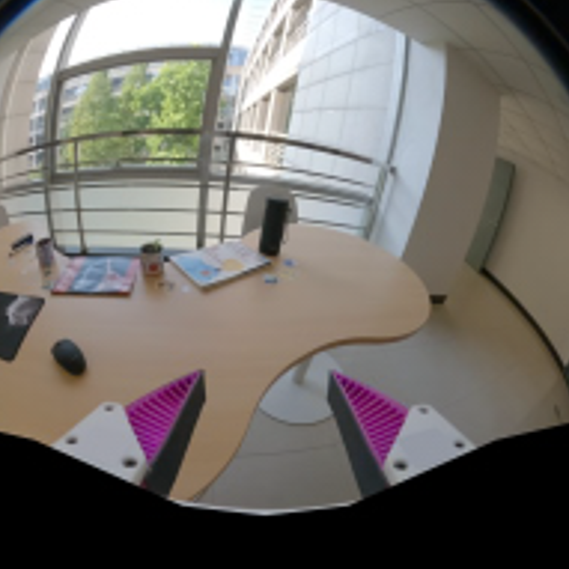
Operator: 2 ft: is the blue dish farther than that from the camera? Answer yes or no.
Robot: no blue dish in this image
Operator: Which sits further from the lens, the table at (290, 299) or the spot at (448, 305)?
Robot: spot at (448, 305)
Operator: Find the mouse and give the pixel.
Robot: (70, 355)
